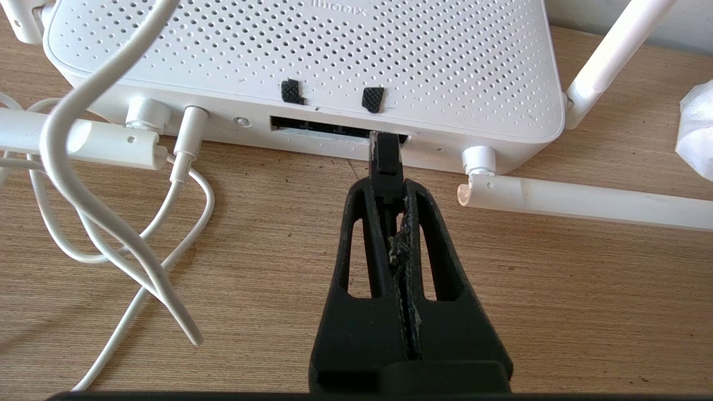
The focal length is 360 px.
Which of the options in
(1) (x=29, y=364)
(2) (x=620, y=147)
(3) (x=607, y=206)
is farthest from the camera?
(2) (x=620, y=147)

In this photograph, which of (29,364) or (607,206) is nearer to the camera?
(29,364)

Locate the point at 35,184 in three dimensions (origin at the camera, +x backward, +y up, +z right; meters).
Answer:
(-0.146, 0.008, -0.130)

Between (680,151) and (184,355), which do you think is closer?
(184,355)

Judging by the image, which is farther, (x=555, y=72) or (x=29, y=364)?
(x=555, y=72)

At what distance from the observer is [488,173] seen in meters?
0.161

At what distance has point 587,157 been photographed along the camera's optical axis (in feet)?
0.683

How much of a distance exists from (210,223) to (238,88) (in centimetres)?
5.9

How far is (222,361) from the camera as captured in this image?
0.458ft

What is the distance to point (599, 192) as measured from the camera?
0.539ft

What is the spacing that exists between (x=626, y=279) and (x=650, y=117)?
114mm

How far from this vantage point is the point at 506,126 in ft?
0.521

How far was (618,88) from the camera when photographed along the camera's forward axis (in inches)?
9.23

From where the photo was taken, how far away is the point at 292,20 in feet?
0.512

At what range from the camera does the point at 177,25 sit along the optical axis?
0.479 feet

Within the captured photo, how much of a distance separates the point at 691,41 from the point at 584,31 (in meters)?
0.083

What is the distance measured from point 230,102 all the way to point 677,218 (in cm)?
21.7

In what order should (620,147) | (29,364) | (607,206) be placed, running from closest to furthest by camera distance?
1. (29,364)
2. (607,206)
3. (620,147)

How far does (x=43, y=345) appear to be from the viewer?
133 millimetres

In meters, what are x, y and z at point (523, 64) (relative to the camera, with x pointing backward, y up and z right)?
(-0.171, 0.066, 0.079)

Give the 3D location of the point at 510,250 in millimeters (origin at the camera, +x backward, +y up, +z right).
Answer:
(-180, -23, 77)

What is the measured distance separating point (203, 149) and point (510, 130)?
14.1 centimetres
